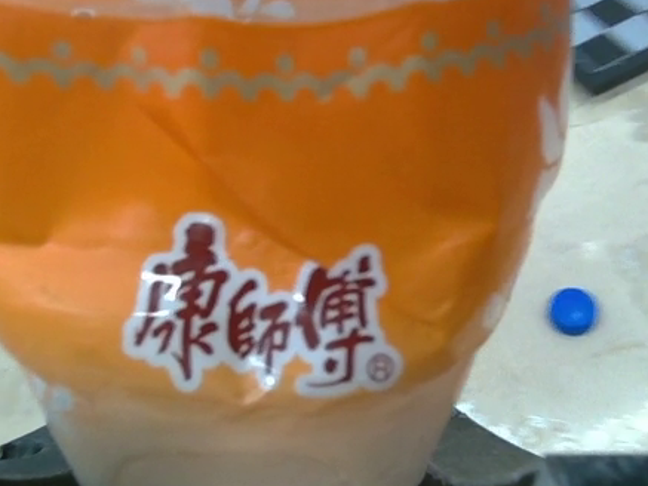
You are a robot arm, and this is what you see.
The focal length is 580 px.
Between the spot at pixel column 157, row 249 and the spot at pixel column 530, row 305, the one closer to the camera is the spot at pixel column 157, row 249.
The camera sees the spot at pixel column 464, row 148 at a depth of 4.5 centimetres.
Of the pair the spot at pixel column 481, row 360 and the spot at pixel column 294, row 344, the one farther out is the spot at pixel column 481, row 360.
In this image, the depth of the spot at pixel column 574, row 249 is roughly 40.9 centimetres.
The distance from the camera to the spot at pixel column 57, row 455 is 6.6 centimetres.
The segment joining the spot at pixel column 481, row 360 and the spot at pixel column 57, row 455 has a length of 34.8 centimetres.
